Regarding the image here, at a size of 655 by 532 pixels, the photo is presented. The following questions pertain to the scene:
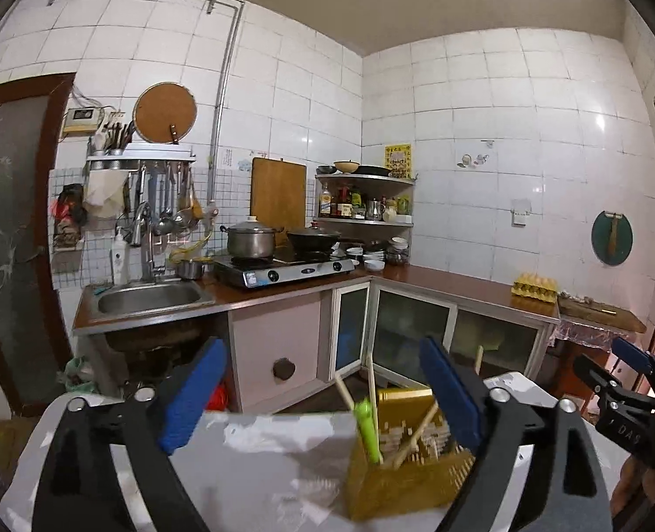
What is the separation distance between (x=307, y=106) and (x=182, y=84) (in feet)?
3.142

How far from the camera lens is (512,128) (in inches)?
53.46

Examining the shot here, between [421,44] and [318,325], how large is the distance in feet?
7.933

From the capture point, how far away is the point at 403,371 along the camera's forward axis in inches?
61.36

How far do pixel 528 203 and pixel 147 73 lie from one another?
2425 mm

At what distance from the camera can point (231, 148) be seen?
145.3 centimetres

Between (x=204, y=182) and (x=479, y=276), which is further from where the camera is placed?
(x=479, y=276)

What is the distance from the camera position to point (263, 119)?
1.563m

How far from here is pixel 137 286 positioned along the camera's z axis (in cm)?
106.2

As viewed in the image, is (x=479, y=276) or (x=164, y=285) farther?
(x=479, y=276)

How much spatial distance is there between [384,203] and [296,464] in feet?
6.194

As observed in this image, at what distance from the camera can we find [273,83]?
1.542 meters

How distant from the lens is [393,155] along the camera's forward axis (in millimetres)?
2069

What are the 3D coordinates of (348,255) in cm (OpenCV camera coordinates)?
(16.4, -8.1, 207.6)

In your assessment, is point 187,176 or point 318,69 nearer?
point 187,176

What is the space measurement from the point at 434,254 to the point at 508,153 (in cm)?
93.9

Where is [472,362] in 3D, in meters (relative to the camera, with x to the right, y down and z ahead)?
(0.789, 0.521, 1.258)

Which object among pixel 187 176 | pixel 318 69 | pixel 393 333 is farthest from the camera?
pixel 318 69

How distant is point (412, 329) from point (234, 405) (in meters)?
1.055

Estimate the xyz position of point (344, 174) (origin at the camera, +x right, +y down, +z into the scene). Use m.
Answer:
(0.123, -0.647, 1.850)

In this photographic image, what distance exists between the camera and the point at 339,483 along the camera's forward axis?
0.950 feet

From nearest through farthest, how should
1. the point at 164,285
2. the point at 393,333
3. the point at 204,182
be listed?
the point at 164,285
the point at 204,182
the point at 393,333

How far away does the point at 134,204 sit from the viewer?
1.079 meters
